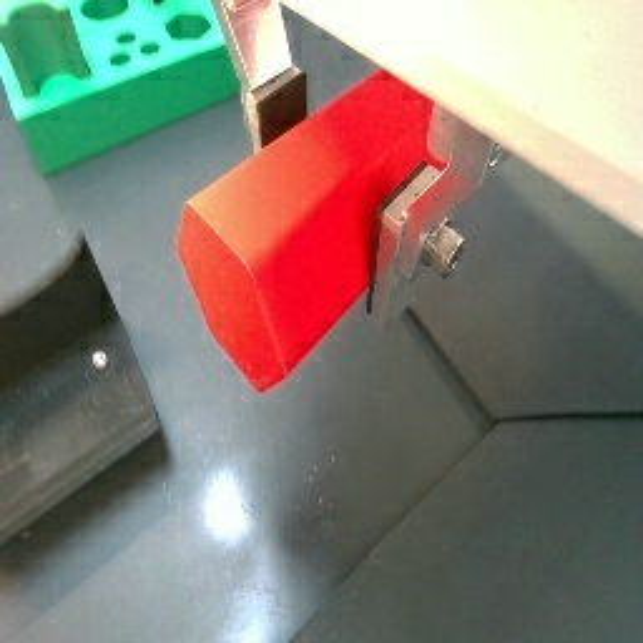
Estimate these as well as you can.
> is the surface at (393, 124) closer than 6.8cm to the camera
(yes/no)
no
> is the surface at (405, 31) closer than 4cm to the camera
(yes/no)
no
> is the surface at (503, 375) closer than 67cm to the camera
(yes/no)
yes
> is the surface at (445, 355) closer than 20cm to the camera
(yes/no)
no
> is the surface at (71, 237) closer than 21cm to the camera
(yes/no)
no
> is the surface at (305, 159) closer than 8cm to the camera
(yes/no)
no
